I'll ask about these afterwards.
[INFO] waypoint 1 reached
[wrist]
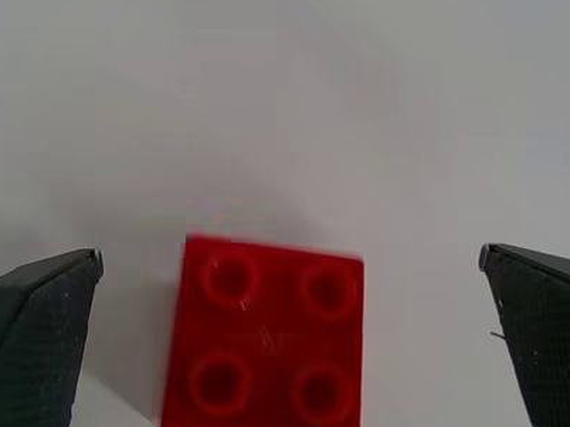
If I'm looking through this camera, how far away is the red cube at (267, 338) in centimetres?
9.5 centimeters
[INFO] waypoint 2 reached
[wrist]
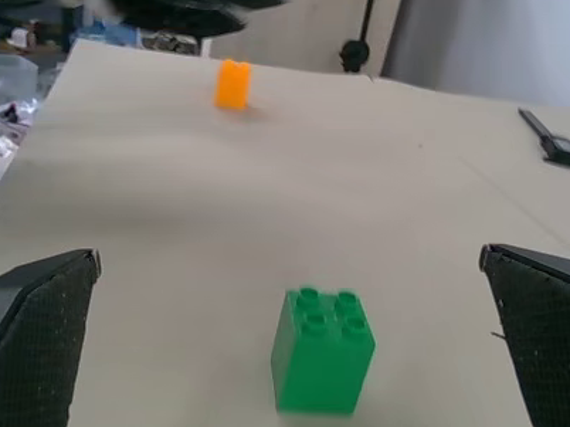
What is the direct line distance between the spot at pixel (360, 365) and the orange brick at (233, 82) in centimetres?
41.1 centimeters
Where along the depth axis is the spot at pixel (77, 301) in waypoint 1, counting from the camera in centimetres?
8.9 centimeters
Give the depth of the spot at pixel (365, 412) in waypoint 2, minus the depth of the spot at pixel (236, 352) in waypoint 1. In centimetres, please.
13.7 centimeters
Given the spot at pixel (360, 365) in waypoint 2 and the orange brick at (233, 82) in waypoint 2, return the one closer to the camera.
The spot at pixel (360, 365) in waypoint 2
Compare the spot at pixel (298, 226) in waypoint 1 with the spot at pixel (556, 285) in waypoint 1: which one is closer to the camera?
The spot at pixel (556, 285) in waypoint 1
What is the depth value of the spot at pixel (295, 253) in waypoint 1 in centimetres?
10.1 centimeters
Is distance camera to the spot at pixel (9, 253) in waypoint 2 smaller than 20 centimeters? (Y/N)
N
